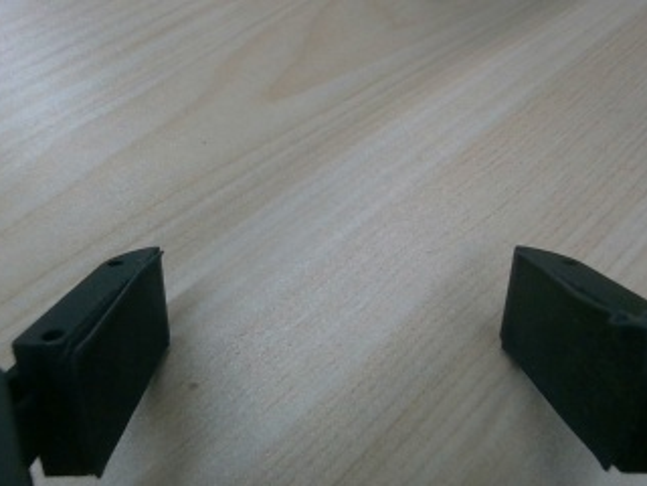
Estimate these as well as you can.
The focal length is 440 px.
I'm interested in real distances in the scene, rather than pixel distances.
> Can you measure the spot at (128, 337) to the spot at (381, 209)?
74 millimetres
> Work out how far the spot at (152, 436) is from the camera's viewpoint.
89 millimetres
> Would you say the spot at (605, 118) or the spot at (607, 258) is farther from the camera?
the spot at (605, 118)
> What's the range from the camera to the spot at (381, 209)?
121 millimetres
> farther from camera: the spot at (128, 337) or the spot at (17, 290)?
the spot at (17, 290)
> the depth at the spot at (176, 173)?
123 millimetres
